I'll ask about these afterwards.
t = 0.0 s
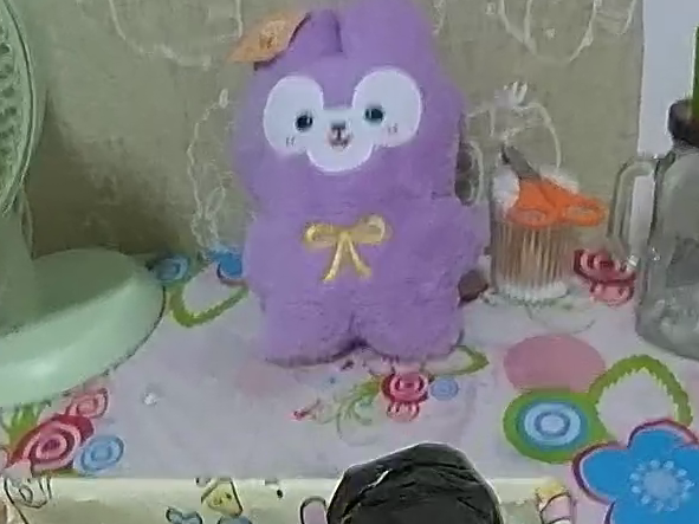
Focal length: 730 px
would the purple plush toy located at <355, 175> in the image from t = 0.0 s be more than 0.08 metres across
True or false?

True.

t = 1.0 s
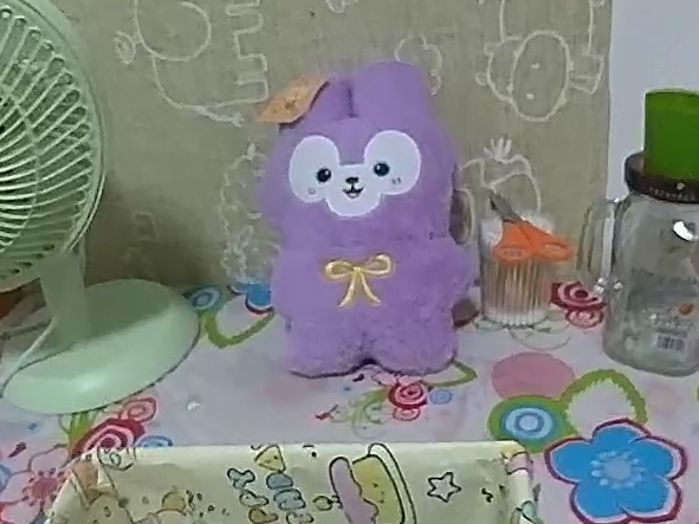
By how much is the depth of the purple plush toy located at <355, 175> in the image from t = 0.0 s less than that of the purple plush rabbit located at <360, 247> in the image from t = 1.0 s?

0.090 metres.

